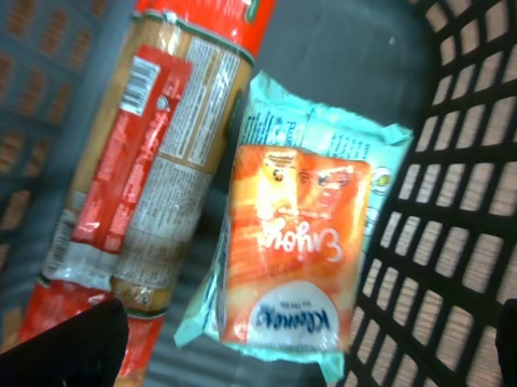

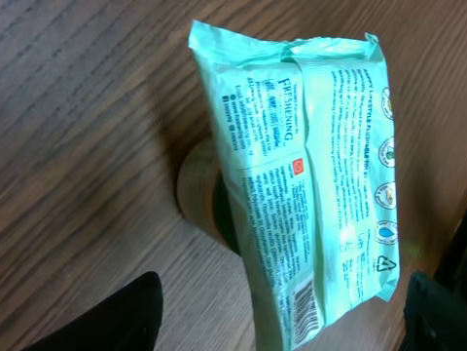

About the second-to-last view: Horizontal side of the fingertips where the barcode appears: left
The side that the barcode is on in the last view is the right.
